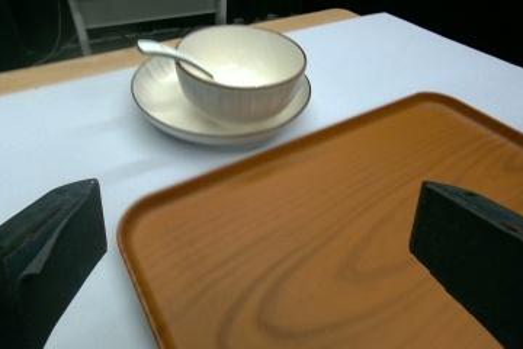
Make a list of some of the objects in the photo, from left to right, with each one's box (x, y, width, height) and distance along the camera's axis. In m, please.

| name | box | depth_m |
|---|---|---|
| white plate | [131, 57, 180, 88] | 0.338 |
| white spoon | [137, 39, 77, 40] | 0.247 |
| white bowl | [176, 25, 131, 100] | 0.314 |

